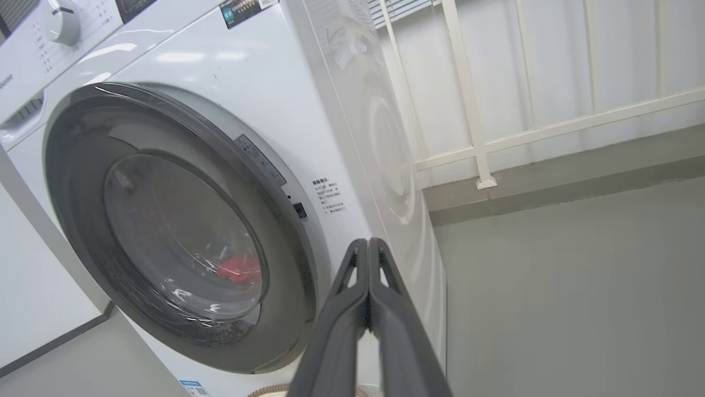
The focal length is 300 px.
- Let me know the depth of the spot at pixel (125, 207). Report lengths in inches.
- 20.5 in
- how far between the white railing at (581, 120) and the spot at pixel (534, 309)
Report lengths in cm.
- 82.1 cm
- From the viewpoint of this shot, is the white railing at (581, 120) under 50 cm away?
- no
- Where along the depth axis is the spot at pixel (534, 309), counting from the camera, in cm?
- 69.9 cm
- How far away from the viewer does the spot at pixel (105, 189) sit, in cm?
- 48.0 cm
